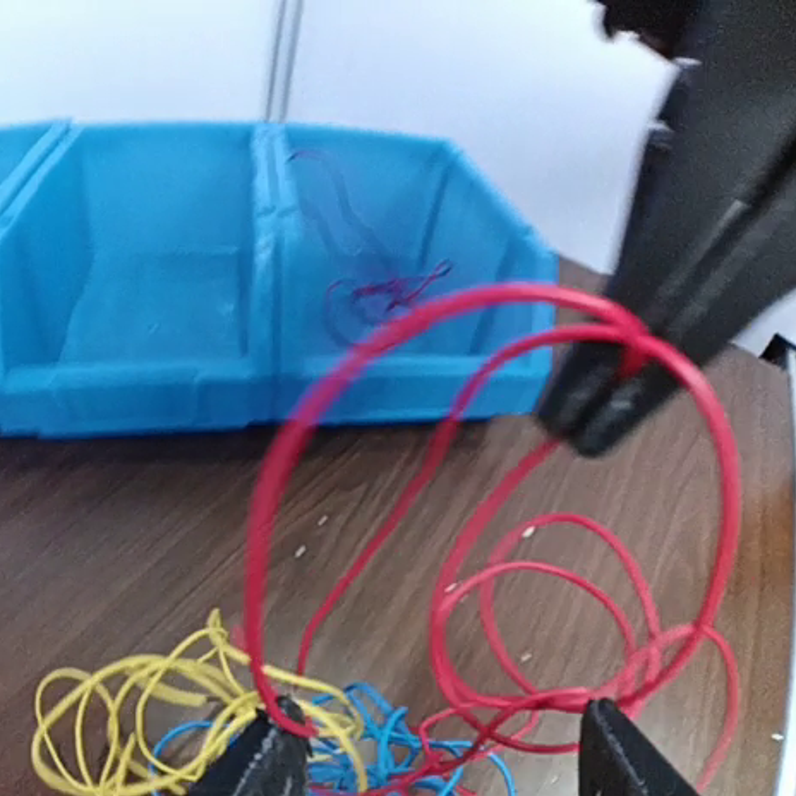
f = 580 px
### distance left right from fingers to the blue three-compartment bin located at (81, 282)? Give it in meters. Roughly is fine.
left: 0.27 metres

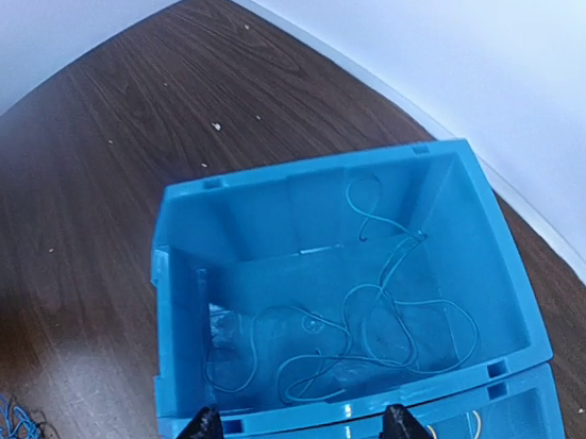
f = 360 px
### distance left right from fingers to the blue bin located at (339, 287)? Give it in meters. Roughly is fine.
right: 0.03 metres

